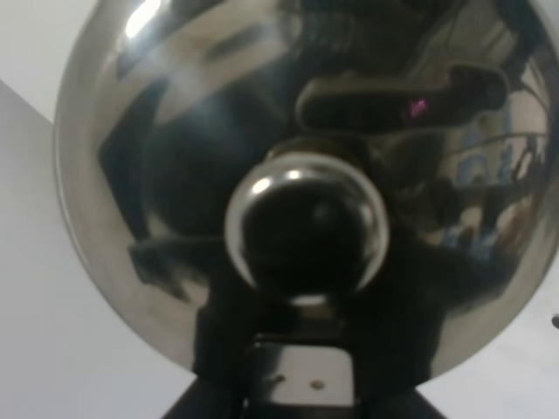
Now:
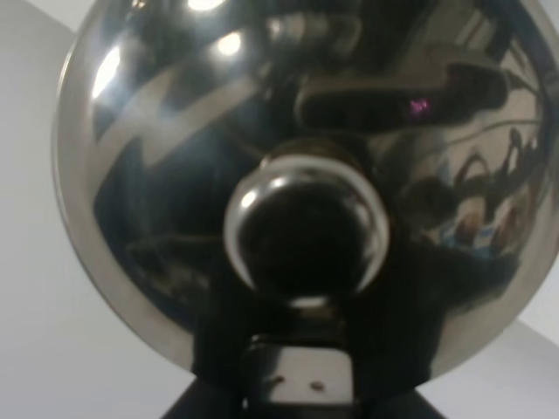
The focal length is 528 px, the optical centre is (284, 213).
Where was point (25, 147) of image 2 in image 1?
out of view
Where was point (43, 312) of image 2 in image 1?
out of view
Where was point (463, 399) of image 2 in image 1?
out of view
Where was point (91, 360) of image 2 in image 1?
out of view
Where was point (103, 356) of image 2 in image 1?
out of view
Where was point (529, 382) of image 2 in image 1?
out of view
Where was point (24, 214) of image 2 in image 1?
out of view
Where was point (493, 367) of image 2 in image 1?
out of view
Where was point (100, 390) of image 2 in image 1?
out of view
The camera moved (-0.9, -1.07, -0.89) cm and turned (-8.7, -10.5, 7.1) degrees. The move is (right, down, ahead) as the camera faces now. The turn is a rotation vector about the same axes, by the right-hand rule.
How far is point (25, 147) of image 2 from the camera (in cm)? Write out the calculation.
In image 1: out of view, so can't triangulate
Depth ≈ 42.1 cm
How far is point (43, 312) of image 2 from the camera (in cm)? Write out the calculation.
In image 1: out of view, so can't triangulate
Depth ≈ 40.3 cm
